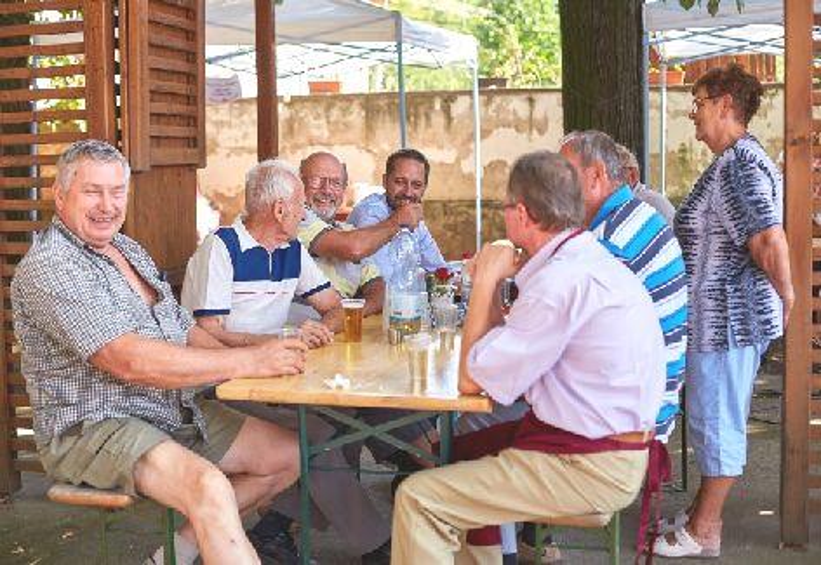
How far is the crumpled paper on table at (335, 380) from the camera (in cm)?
353.7
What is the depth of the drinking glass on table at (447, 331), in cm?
462.7
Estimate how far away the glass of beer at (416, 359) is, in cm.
354.5
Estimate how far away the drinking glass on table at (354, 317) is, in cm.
441.6
